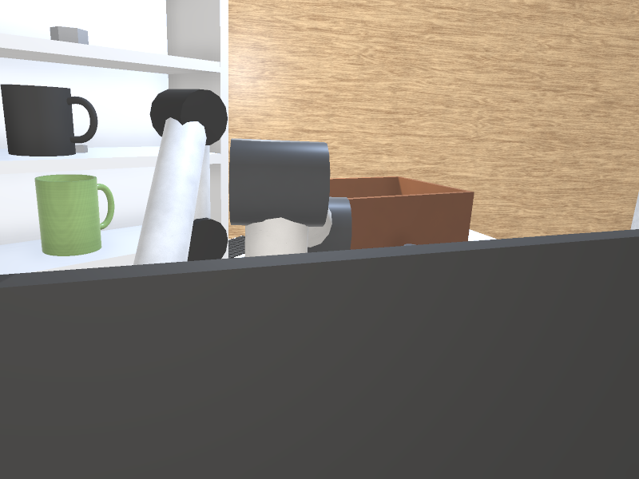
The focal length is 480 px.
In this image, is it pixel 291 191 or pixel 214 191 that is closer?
pixel 291 191

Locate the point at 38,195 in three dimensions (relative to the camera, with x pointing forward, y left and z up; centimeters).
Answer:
(67.4, 39.5, 6.1)

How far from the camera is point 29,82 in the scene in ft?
2.328

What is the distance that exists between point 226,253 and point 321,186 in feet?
1.208

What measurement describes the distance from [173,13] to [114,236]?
0.395 m

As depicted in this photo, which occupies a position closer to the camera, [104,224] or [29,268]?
[29,268]

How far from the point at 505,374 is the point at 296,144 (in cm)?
32.2

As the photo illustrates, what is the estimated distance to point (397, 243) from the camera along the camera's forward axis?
985mm

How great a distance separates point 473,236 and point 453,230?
586 mm

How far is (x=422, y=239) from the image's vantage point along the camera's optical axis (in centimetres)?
101.9

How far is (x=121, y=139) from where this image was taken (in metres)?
0.825

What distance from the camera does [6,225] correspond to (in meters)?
0.726

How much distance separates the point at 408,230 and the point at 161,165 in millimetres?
564

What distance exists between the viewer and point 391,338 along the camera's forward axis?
1.042ft

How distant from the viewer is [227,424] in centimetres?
28.6

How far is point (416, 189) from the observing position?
1.209 m

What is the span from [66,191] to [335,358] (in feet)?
1.748

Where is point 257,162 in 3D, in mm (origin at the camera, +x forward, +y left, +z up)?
(518, 67, 83)

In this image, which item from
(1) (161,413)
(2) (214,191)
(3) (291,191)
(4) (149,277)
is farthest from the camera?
(2) (214,191)

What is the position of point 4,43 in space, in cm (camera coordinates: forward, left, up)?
(54.7, 36.0, 22.4)

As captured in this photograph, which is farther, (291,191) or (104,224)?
(104,224)

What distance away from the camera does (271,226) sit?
545 mm

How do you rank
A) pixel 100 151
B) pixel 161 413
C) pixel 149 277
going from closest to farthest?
pixel 149 277, pixel 161 413, pixel 100 151
